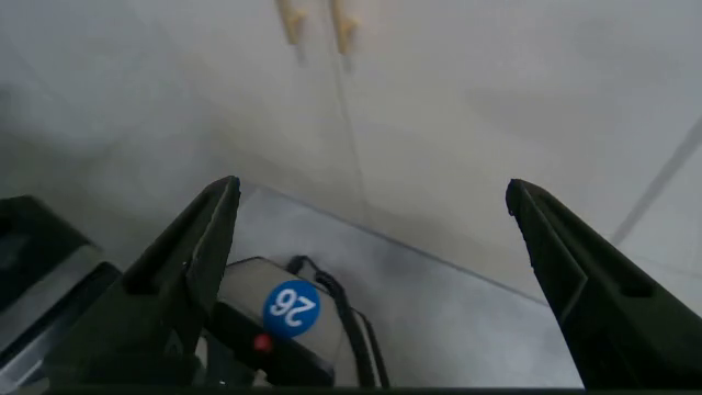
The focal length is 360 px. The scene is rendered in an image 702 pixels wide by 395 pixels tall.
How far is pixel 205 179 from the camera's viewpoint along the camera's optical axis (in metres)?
0.894

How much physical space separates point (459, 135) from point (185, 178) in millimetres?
659

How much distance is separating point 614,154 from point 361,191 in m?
0.435

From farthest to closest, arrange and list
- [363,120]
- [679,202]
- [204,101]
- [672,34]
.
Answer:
[204,101]
[363,120]
[679,202]
[672,34]

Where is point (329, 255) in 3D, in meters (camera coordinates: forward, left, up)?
(0.882, 0.051, -0.142)

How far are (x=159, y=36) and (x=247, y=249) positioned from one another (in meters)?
0.523

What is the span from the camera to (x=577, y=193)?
418 mm

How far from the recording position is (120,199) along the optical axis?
74.6 centimetres

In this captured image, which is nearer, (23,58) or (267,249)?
(23,58)

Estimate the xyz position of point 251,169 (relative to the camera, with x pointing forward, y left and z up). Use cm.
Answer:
(94.2, 25.8, 7.3)

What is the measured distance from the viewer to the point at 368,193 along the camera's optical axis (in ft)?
2.329

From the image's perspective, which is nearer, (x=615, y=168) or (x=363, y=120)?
(x=615, y=168)

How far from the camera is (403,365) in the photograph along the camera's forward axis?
0.704 meters

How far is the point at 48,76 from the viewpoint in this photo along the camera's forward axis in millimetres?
579

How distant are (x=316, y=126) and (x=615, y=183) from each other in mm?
433

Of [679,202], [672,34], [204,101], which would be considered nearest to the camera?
[672,34]

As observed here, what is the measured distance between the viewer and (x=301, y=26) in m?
0.459

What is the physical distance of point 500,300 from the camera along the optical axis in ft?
2.365

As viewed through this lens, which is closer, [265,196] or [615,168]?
[615,168]

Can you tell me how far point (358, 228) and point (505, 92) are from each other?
57.5 cm

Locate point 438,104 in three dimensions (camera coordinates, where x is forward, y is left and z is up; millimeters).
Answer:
(435, -107, 112)

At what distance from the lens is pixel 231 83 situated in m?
0.668

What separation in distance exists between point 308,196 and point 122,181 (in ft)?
1.308
